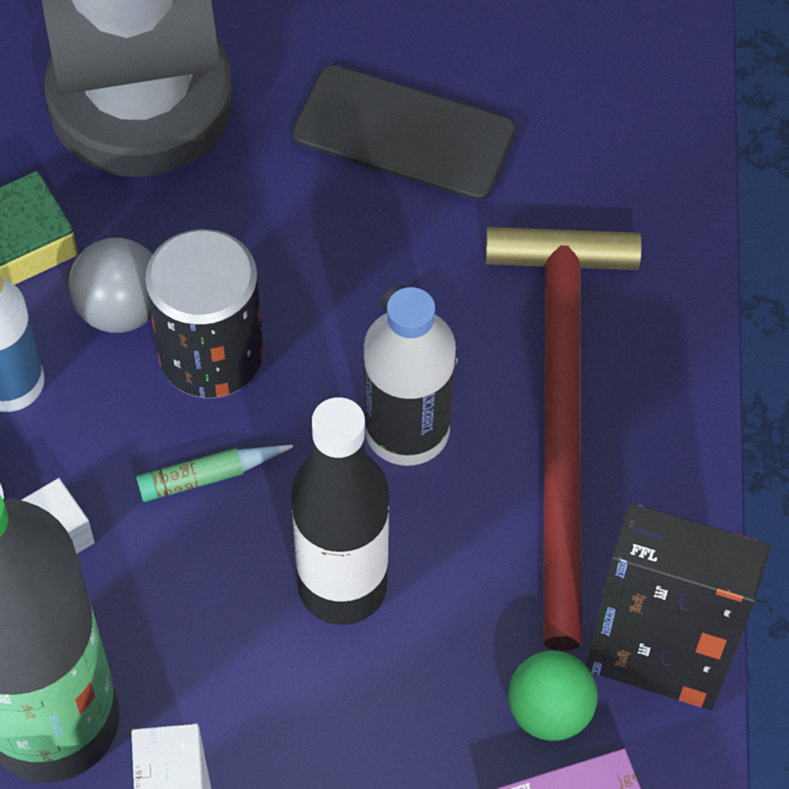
estimated depth of the spot at pixel <526, 502> = 1.48 meters
camera-to-ball at <111, 285> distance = 1.48 meters
the hammer at <562, 398> z distance from camera = 1.49 meters
line length the bottle at <341, 519> to the ball at <111, 285> = 0.29 meters
